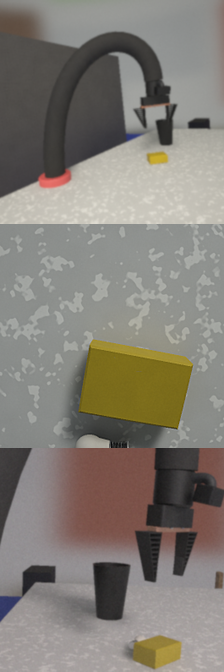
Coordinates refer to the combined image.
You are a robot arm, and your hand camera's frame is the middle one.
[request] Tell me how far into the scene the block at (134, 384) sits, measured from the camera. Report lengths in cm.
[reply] 19.3
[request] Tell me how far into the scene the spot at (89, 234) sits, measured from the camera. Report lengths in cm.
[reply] 20.9
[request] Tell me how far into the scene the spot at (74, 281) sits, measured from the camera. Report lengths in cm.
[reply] 21.3
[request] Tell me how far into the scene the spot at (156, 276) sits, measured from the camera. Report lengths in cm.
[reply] 21.1
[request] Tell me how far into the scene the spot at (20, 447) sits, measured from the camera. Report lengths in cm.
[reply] 22.7
